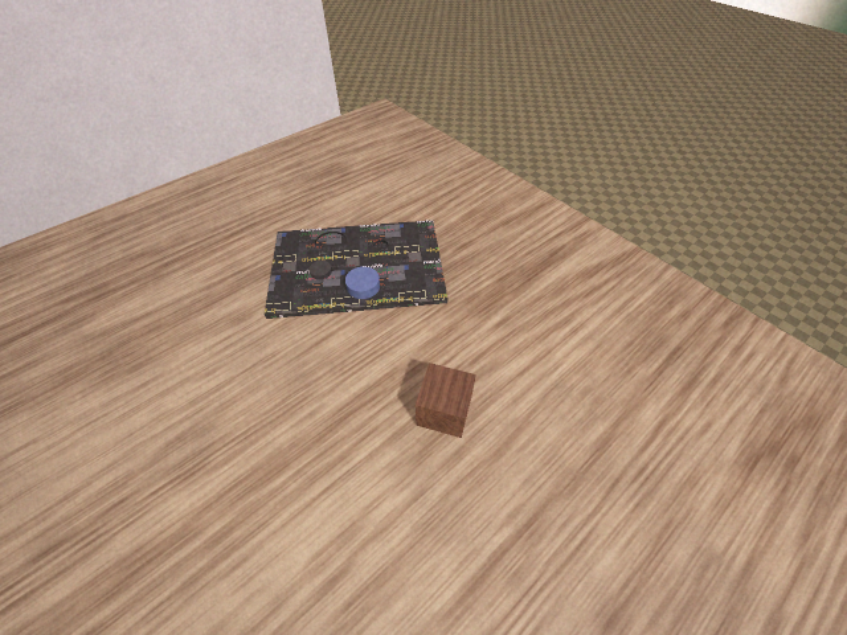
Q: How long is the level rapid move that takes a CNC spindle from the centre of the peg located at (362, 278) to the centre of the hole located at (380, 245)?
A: 68 millimeters
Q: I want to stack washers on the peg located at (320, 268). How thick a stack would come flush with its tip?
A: 6 millimeters
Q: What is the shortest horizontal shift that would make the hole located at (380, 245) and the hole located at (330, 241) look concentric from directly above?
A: 61 millimeters
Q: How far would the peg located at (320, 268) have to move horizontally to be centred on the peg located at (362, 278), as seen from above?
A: 55 millimeters
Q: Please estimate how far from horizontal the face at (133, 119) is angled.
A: 90 degrees
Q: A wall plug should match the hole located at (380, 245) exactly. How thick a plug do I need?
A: 18 millimeters
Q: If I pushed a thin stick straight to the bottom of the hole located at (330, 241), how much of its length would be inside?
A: 4 millimeters
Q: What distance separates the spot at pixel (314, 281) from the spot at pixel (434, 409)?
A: 216 millimeters
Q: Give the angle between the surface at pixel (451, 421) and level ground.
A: 89 degrees
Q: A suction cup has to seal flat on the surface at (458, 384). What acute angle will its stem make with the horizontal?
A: 90 degrees
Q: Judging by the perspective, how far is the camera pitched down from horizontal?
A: 53 degrees
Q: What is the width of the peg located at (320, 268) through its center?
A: 24 millimeters
